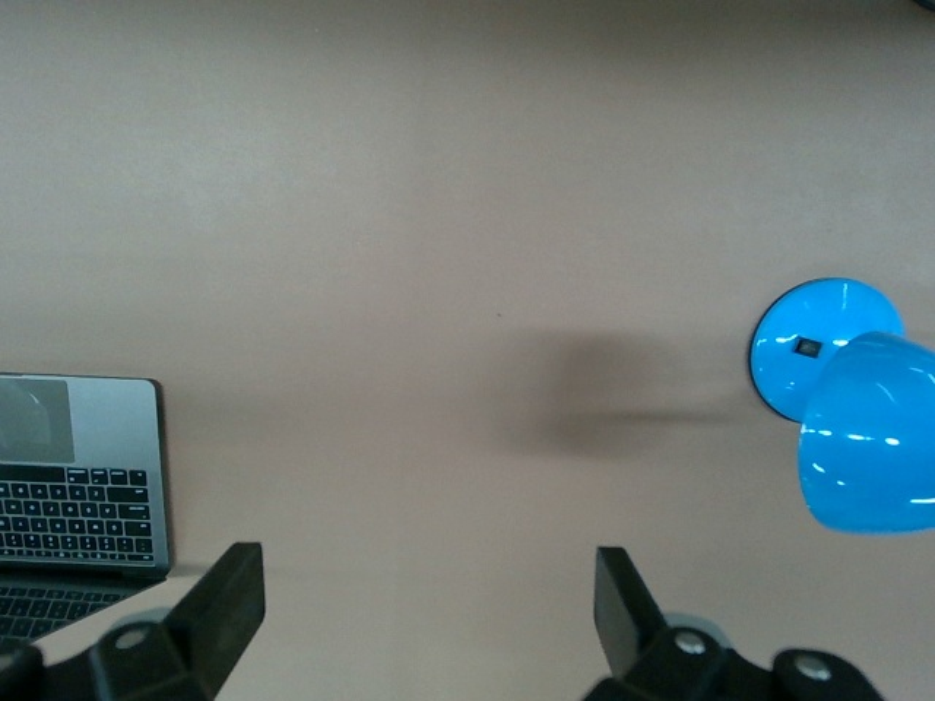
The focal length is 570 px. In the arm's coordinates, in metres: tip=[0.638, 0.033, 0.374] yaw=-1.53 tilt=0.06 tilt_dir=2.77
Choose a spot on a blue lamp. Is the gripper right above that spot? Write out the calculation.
Blue lamp: at (836, 368)
Going straight down, the gripper lands at: (465, 347)
Error right in the picture: about 0.213 m
Error up in the picture: about 0.022 m (measured in the arm's xy plane; from this camera angle, the point appears below the landing spot)
Picture right, in the arm's axes = (cos(yaw), sin(yaw)) = (cos(-1.53), sin(-1.53)) = (0.041, -0.999)
Picture up, in the arm's axes = (-sin(yaw), cos(yaw)) = (0.999, 0.041)
Move = error right * picture right + error up * picture up = 0.213 * (0.041, -0.999) + 0.022 * (0.999, 0.041) = (0.031, -0.212) m
Goal = tip + move = (0.638, 0.033) + (0.031, -0.212) = (0.669, -0.179) m
Distance to move = sqrt(0.031^2 + (-0.212)^2) = 0.214 m
Lined up (within 0.02 m)? 0.214 >= 0.02, so no
